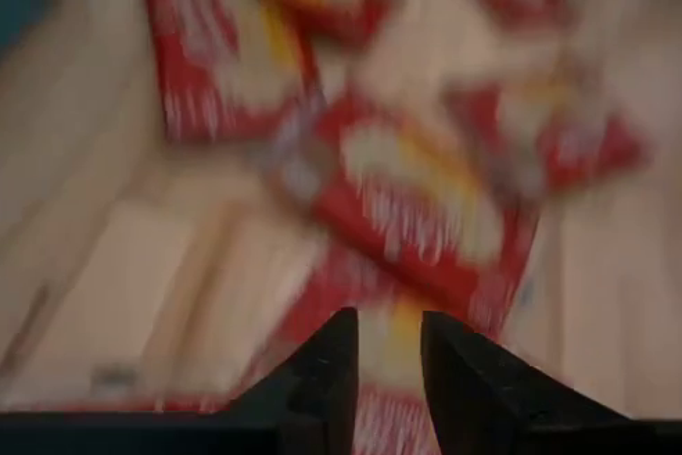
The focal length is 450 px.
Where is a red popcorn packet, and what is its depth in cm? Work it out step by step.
Pixel: (236, 60)
Edges: (158, 72), (314, 63)
Span in pixels = sqrt((314 - 158)^2 + (72 - 63)^2) = 156 px
True span: about 10.0 cm
Distance = focal length * true span / span in pixels = 450 * 10.0 / 156 = 28.8 cm
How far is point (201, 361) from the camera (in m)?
0.211
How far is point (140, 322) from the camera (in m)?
0.209
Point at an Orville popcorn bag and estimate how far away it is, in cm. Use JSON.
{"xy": [553, 139], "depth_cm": 34.7}
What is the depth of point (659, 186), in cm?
36.9
